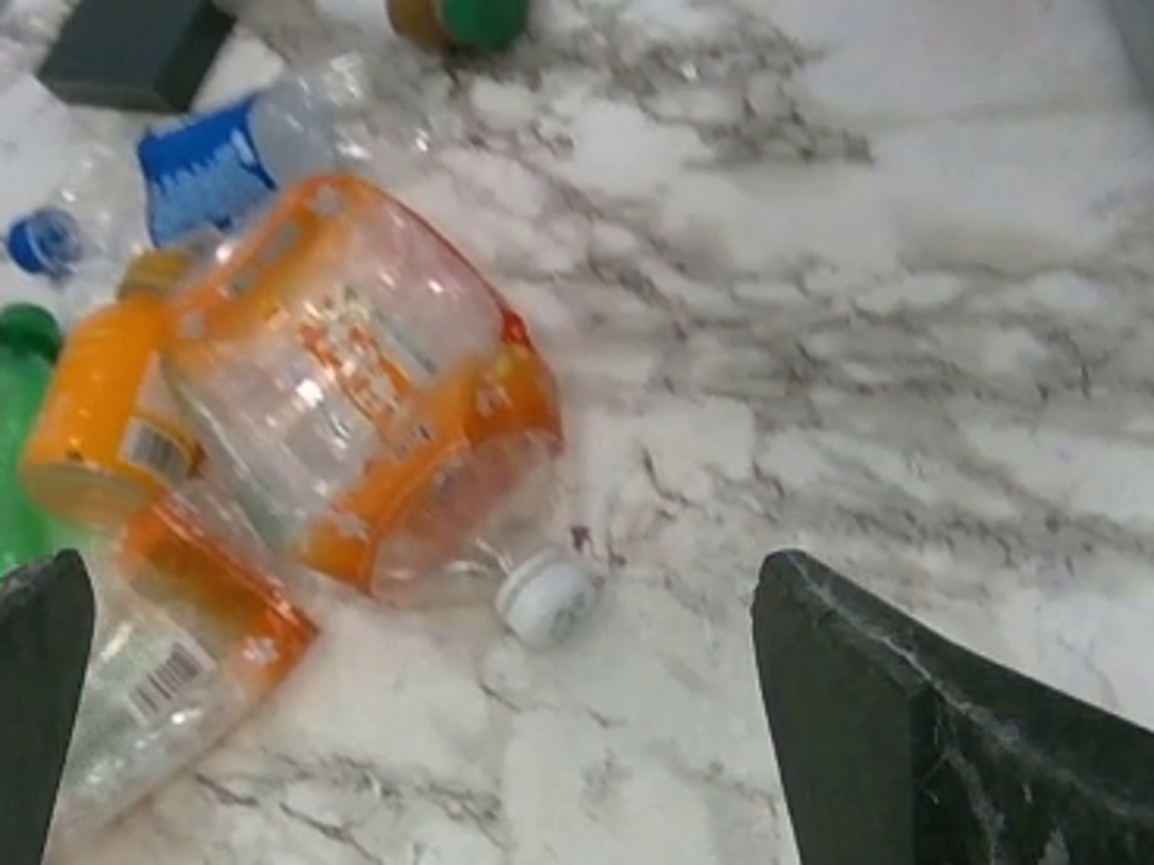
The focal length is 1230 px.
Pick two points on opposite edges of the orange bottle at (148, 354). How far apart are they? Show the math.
Real span ≈ 12.2 cm
Edges: (82, 528), (186, 258)
Span in the image = √((186 - 82)² + (528 - 258)²) = 289 px
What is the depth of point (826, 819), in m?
0.12
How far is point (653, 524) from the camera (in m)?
0.42
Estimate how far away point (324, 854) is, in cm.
42.4
